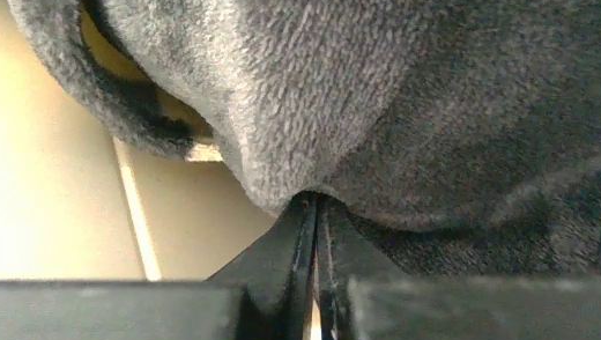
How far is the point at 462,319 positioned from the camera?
3.3 cm

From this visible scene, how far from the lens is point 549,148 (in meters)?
0.103

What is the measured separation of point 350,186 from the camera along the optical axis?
112 mm

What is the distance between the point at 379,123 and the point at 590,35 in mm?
40

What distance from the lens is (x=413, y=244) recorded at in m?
0.131

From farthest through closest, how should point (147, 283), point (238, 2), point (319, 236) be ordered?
point (319, 236)
point (238, 2)
point (147, 283)

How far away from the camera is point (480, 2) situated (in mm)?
78

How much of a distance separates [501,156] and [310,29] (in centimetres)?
5.2

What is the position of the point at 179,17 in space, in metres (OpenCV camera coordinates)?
(-0.021, -0.026, 0.086)

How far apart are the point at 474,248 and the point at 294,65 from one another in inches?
2.95

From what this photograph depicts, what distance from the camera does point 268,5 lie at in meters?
0.078

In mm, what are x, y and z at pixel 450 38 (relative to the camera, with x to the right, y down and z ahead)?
(25, -22, 82)

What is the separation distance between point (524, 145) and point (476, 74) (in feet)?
0.077

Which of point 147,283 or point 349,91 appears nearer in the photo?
point 147,283

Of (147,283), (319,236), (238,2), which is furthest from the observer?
(319,236)

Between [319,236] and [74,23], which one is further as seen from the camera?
[319,236]

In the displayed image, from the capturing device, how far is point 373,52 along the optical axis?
8.3cm

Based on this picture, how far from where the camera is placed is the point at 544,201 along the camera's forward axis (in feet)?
0.384

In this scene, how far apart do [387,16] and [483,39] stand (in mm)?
18

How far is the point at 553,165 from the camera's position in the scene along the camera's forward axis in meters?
0.109

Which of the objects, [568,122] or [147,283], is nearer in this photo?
[147,283]

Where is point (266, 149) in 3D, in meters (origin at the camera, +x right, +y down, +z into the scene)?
(-0.007, -0.004, 0.099)
